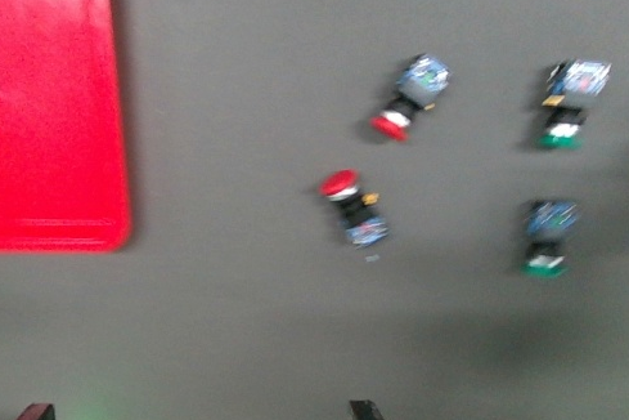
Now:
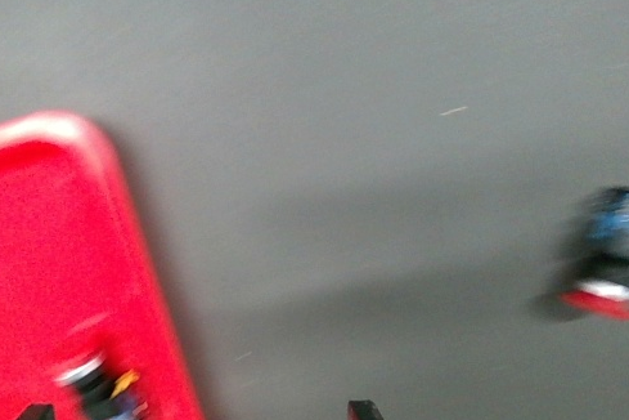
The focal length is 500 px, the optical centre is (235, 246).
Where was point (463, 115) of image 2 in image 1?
out of view
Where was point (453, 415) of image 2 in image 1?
[289, 193]
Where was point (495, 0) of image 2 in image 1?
out of view
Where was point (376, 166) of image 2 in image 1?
[279, 1]
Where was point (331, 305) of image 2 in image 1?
[228, 91]
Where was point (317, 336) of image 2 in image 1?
[213, 111]
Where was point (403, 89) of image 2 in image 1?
out of view
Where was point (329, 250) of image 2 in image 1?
[236, 51]
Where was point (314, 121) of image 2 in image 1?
out of view
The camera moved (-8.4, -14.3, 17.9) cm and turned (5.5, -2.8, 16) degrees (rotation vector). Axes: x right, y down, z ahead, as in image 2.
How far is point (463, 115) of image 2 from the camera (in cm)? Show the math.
Match in image 1: out of view, so can't triangulate
Depth by eye ~ 30.9 cm
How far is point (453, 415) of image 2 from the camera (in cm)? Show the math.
Match in image 1: (289, 193)
Lens distortion: small
Corrected for the turn = (289, 193) rotated by (-5.5, 2.8, -16) degrees = (303, 224)
Disparity in y = 224 - 415 = -191 px
Pixels from centre = 224 - 246 = -22 px
Depth = (focal length * move down - pixels from centre * move ahead) / disparity = (500 * (-14.3) - (-22) * 17.9) / (-191) = (-7150 - (-393.8)) / (-191) = -6756.2 / (-191) = 35.4 cm
